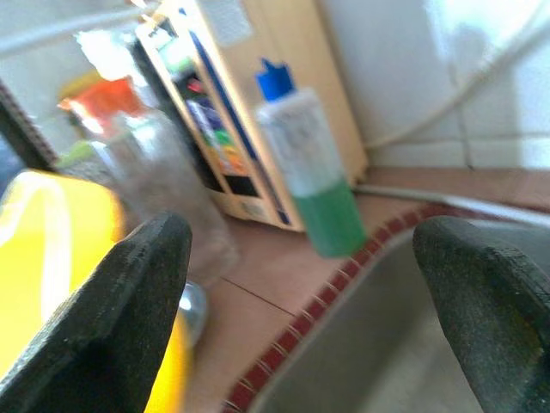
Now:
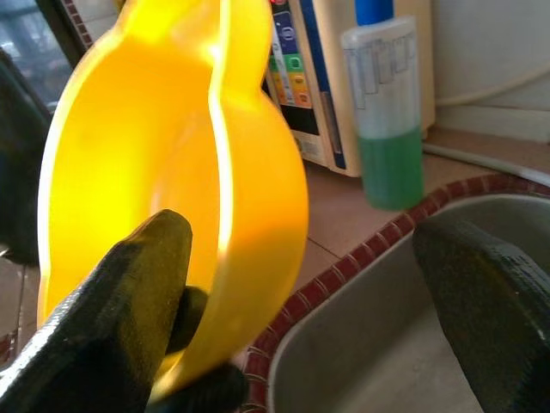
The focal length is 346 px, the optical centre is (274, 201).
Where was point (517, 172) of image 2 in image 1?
[444, 200]
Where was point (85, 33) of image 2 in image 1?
[36, 130]
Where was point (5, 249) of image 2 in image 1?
out of view
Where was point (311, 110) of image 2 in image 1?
[248, 177]
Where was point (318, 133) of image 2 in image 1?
[259, 196]
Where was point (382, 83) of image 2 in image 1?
[298, 149]
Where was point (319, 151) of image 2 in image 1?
[263, 211]
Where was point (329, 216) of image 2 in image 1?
[283, 273]
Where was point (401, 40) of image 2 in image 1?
[305, 110]
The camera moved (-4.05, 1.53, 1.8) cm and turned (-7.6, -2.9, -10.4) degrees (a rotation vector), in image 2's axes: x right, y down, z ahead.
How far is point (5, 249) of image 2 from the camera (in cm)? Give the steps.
In image 1: out of view, so can't triangulate
Depth ≈ 43.8 cm
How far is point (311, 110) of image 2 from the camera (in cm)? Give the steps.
In image 1: (248, 177)
Lens distortion: small
With the camera's turn undone = (248, 177) rotated by (7.6, 2.9, 10.4) degrees = (274, 128)
Parallax in x = 274 − 311 = -37 px
Pixels from centre = 274 − 274 = 0 px
Depth = (focal length × move right − pixels from centre × move ahead) ÷ parallax = (346 × (-4.05) − 0 × 1.8) ÷ (-37) = (-1401.3 − 0) ÷ (-37) = -1401.3 ÷ (-37) = 37.9 cm
